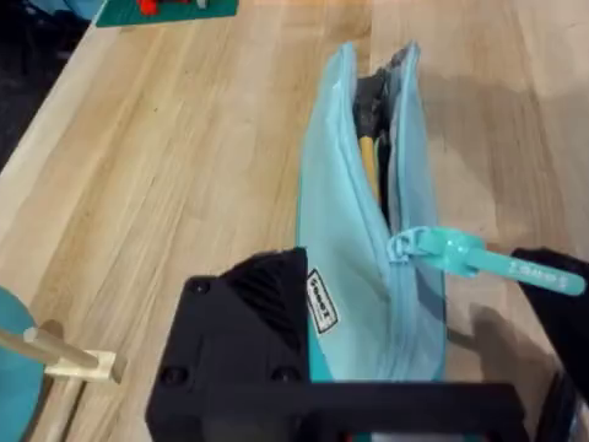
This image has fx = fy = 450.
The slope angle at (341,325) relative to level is 60°.
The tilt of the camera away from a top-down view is 35°.
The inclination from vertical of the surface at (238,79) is 90°.
